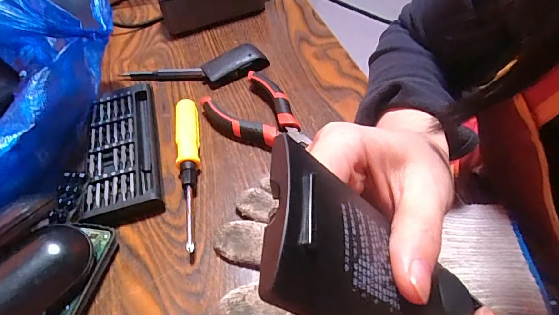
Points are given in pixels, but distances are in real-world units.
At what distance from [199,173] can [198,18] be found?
0.249 metres

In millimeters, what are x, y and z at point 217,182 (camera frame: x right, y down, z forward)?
(-53, 21, 310)

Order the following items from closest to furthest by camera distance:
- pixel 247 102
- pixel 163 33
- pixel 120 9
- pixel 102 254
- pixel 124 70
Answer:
1. pixel 102 254
2. pixel 247 102
3. pixel 124 70
4. pixel 163 33
5. pixel 120 9

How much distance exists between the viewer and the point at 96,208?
28.7 cm

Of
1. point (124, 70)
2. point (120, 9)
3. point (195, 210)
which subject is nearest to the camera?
point (195, 210)

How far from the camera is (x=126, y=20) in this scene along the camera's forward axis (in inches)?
19.98

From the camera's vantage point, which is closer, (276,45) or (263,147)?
(263,147)

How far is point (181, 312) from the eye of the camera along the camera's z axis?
241 millimetres

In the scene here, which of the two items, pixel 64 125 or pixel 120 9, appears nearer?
pixel 64 125

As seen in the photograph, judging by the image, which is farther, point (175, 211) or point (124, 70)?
point (124, 70)

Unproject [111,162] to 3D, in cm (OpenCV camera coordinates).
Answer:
(-14.8, 0.5, 32.1)

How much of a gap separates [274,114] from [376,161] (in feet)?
0.704

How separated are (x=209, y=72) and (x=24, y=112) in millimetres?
173

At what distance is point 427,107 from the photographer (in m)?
0.221

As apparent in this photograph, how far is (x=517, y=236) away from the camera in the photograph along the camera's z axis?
23.6 centimetres

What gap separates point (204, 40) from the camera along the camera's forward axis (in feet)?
1.469

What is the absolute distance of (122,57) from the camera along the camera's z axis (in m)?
0.441

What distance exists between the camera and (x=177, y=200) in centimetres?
30.1

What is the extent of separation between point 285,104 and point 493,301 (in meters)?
0.224

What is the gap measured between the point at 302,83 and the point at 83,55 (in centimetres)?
21.2

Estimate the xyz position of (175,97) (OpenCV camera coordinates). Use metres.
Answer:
(-0.111, -0.064, 0.392)

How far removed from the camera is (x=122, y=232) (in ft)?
0.936

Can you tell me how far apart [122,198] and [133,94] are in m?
0.130
